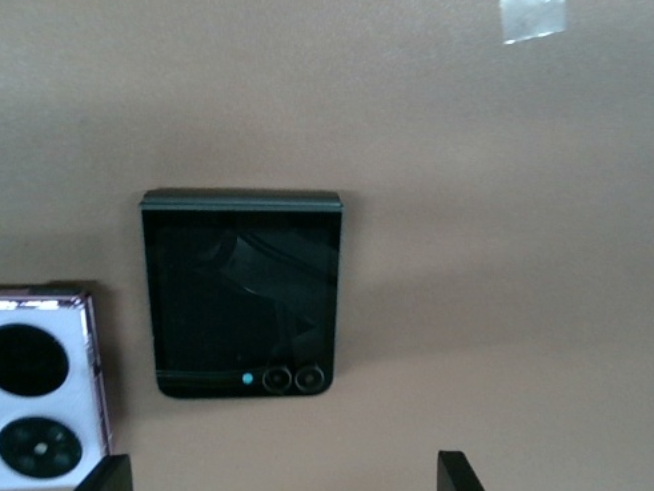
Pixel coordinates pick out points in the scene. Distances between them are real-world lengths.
The distance of the point at column 40, row 379 from the point at column 79, row 355 is about 0.018 metres.
Of the point at column 40, row 379 and the point at column 474, row 465, the more remote from the camera is the point at column 474, row 465.
The straight-line distance between the point at column 617, row 292 and the point at column 91, row 377 is 0.225 metres.
The distance from the camera to the point at column 421, row 127 is 0.195 metres.
Looking through the camera, the point at column 189, row 59 is about 0.179 metres away.
The depth of the point at column 91, row 377 is 0.198 metres.
In this image, the depth of the point at column 79, row 355 is roughly 0.193 metres.
The z-distance from the camera to the point at column 617, row 292 is 0.228 metres.
